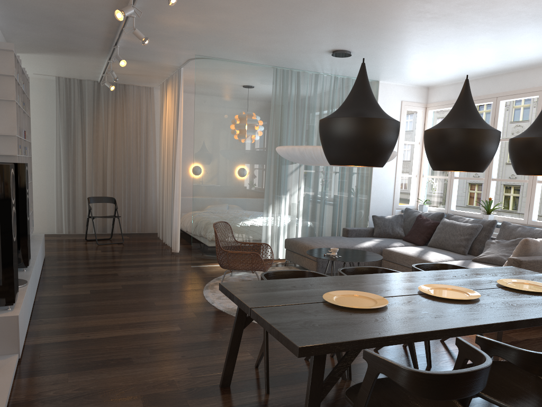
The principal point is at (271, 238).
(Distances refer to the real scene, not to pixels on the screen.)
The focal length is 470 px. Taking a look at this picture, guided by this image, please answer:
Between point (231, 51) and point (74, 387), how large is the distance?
4.38m

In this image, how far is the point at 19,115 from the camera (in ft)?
16.5

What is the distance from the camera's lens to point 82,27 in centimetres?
502

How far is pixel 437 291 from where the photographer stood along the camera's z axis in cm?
287

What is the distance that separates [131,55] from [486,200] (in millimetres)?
5191

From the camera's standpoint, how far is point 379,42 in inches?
201

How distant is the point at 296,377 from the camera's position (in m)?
3.16

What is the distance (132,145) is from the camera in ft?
28.5

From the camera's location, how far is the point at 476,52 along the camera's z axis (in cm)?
533

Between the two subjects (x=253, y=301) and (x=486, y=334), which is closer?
(x=253, y=301)

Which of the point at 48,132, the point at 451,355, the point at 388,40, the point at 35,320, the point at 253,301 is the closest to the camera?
the point at 253,301

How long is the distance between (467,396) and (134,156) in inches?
317

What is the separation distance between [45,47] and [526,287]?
20.0ft

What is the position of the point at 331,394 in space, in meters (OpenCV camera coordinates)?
(0.38, 0.97, 2.94)

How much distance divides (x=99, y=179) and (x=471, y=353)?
7.89 metres

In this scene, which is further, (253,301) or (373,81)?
(373,81)

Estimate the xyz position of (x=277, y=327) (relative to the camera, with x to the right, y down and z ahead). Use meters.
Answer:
(0.03, 0.40, 2.10)

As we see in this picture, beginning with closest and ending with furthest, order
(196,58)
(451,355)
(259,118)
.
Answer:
1. (451,355)
2. (196,58)
3. (259,118)

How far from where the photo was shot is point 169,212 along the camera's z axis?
762 centimetres

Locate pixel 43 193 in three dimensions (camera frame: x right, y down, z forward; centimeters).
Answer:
(-416, -82, 854)

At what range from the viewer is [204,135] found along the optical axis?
6238 millimetres

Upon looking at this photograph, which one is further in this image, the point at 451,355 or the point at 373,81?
the point at 373,81

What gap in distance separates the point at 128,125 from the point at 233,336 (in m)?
6.83
